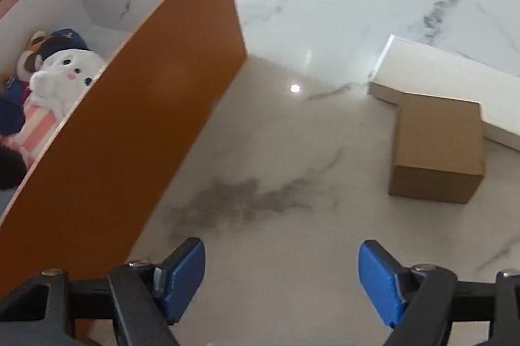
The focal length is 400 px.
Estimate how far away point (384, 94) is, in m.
0.288
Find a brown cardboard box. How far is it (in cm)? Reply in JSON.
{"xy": [438, 146], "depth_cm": 23.0}
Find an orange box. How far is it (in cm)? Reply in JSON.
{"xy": [155, 9], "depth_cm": 22.0}
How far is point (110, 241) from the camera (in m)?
0.238
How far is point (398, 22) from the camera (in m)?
0.357
